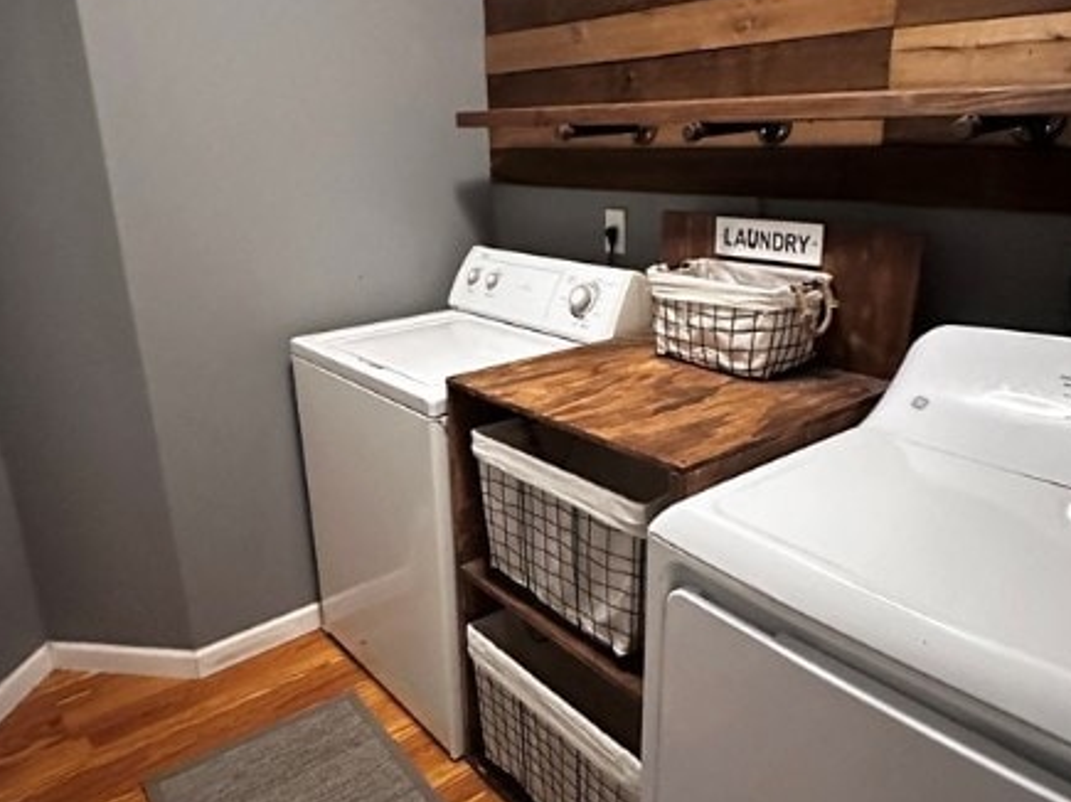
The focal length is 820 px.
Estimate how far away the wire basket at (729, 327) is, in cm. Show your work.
Opposite edges: (649, 297), (833, 319)
True size ≈ 33.9 cm
Size in the image = √((833 - 649)² + (319 - 297)²) = 185 px
Depth = focal length · true size / size in the image = 820 · 33.9 / 185 = 150.3 cm
